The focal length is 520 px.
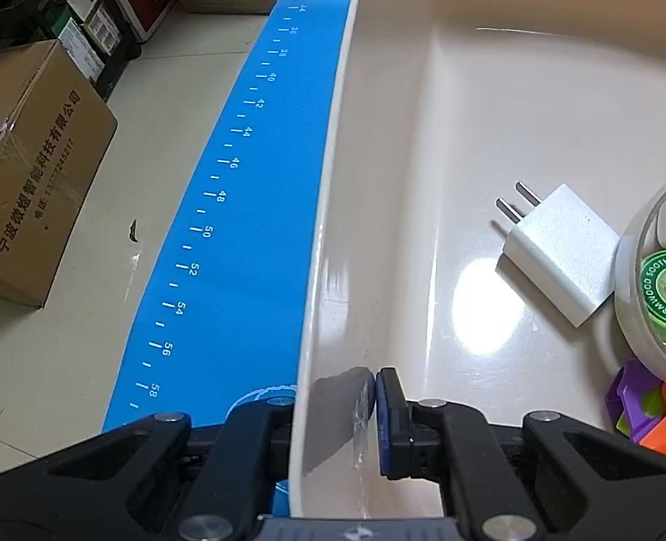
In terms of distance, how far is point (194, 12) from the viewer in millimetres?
1022

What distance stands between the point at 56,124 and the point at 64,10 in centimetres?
22.8

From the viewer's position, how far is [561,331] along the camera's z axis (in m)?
0.197

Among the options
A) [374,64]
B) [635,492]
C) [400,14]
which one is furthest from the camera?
[400,14]

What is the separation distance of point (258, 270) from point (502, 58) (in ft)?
0.567

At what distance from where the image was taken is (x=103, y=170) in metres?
0.873

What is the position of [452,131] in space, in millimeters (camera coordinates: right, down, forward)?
(58, -68, 242)

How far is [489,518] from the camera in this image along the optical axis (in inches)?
2.39

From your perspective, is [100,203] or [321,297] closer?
[321,297]

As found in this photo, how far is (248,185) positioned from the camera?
242mm

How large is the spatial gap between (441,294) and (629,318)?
7.9cm

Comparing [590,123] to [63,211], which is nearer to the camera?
[590,123]

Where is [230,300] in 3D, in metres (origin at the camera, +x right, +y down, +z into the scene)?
(-0.044, 0.013, 0.220)

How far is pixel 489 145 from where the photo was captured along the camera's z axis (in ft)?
0.775

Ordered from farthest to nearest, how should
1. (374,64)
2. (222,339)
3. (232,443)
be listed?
(222,339)
(374,64)
(232,443)

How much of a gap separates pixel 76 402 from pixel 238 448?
0.751 m

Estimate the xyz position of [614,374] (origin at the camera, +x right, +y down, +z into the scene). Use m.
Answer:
(0.114, 0.043, 0.186)

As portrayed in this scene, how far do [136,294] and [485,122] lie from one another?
0.651m

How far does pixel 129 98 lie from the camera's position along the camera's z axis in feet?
3.083

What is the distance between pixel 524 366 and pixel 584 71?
16.6 centimetres

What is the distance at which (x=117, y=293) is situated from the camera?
76.5 centimetres

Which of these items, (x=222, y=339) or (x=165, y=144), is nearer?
(x=222, y=339)

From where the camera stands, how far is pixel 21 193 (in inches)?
27.34
